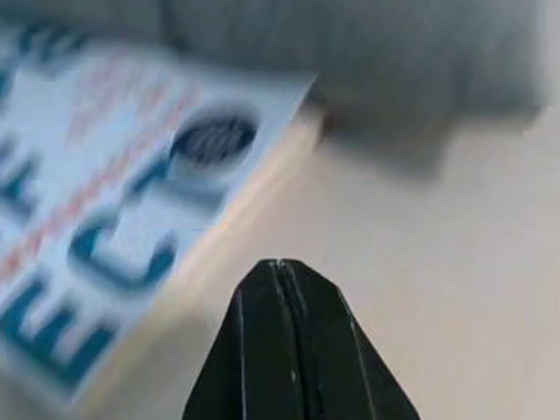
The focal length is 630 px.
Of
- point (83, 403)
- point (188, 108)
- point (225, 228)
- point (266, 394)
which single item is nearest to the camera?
point (266, 394)

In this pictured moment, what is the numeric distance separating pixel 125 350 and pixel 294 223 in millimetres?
69

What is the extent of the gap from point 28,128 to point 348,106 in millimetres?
134

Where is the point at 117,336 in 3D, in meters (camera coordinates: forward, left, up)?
(0.189, 0.050, -0.039)

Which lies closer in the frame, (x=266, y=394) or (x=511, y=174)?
(x=266, y=394)

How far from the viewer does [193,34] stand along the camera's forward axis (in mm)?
250

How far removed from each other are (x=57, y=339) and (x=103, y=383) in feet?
0.07

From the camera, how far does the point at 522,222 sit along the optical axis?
209mm

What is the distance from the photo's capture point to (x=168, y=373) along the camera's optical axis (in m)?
0.18

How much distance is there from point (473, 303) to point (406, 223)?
0.112ft

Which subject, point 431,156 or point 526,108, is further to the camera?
point 431,156

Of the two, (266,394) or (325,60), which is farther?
(325,60)

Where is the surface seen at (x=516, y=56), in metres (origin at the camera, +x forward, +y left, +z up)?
(0.189, -0.069, 0.045)

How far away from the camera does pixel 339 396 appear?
0.07 metres

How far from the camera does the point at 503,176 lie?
8.72 inches

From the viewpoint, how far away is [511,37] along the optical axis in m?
0.19

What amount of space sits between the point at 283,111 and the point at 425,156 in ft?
0.18

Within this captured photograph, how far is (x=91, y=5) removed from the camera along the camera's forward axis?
266mm

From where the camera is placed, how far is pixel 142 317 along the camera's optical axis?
0.19 metres

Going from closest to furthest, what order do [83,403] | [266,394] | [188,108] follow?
[266,394] → [83,403] → [188,108]

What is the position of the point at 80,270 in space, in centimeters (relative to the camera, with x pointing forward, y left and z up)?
(20.6, 6.7, -2.0)

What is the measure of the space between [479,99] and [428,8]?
0.103 feet

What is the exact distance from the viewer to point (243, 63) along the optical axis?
9.75 inches
